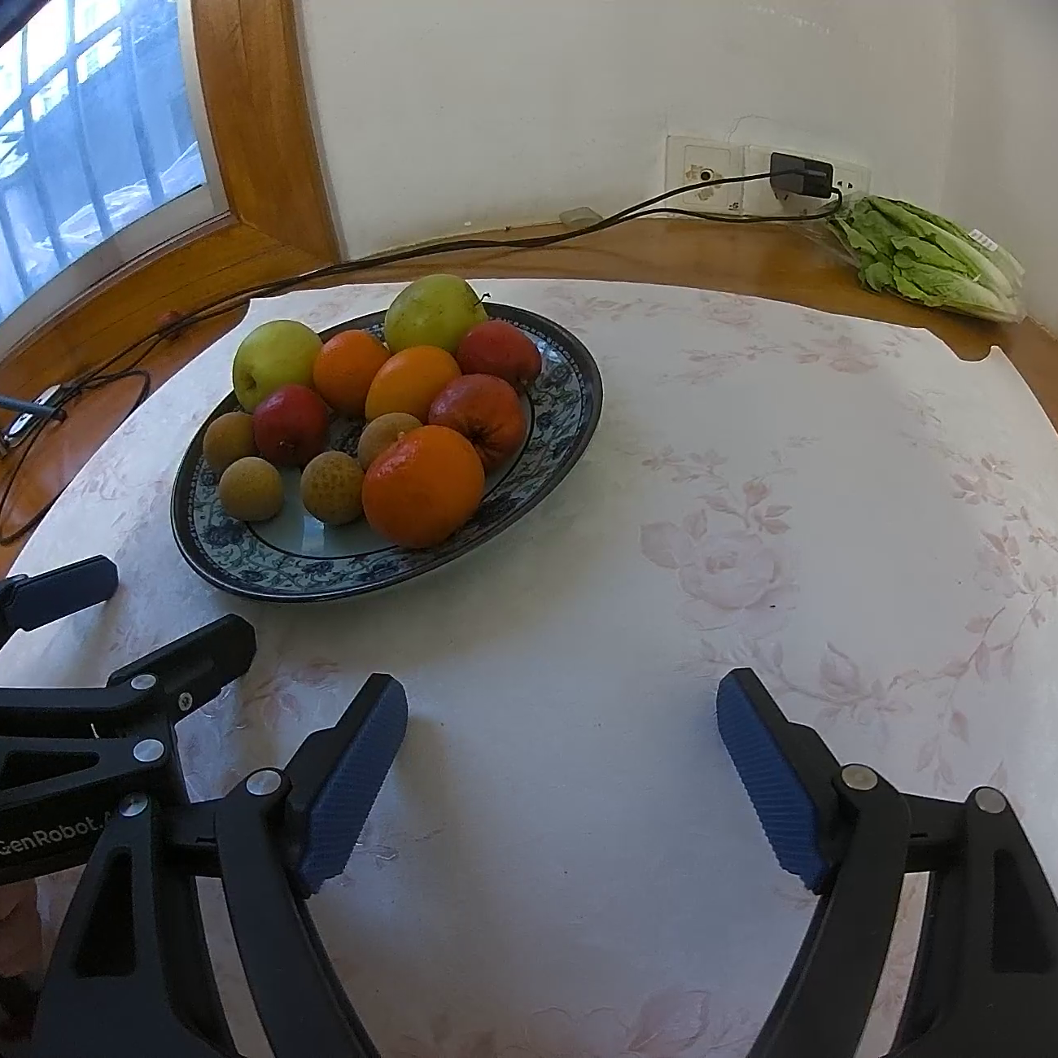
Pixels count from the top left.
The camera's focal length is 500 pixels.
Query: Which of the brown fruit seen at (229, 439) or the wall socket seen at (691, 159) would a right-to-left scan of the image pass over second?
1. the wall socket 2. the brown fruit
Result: 2
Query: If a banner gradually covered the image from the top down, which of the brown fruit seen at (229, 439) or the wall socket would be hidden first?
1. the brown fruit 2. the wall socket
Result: 2
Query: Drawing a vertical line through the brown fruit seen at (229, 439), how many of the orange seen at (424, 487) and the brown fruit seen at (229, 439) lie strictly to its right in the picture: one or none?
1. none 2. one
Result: 2
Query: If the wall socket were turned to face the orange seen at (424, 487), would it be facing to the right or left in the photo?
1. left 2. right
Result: 1
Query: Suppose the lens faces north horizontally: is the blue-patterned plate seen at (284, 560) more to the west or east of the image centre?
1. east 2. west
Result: 2
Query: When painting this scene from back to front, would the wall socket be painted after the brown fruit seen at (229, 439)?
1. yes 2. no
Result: 2
